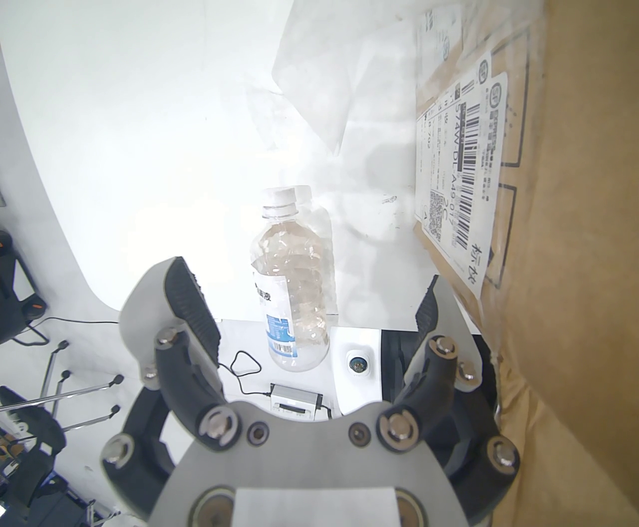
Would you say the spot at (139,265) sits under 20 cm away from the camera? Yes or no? no
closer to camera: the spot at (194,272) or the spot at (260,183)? the spot at (260,183)
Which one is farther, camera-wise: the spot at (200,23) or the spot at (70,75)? the spot at (70,75)
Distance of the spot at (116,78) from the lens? about 21.8 cm
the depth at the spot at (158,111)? about 22.5 cm
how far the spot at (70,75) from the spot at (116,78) about 6.6 cm
